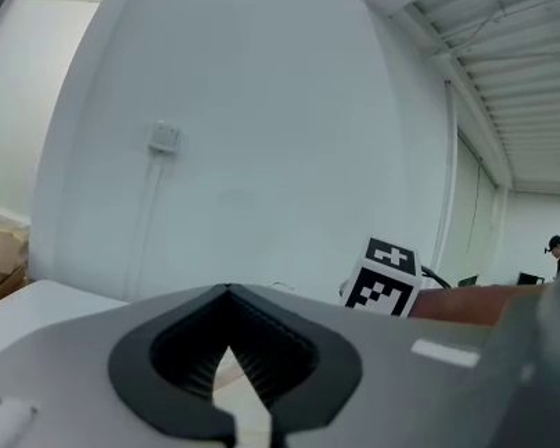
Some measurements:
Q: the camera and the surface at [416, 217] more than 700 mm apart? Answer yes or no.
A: Yes
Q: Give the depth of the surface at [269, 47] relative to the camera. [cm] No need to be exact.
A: 62 cm
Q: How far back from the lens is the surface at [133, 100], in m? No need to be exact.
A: 0.46 m
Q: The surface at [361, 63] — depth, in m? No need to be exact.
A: 0.86 m
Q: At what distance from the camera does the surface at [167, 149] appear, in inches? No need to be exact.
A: 21 in
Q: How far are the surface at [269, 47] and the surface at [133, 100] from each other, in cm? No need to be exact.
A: 54 cm
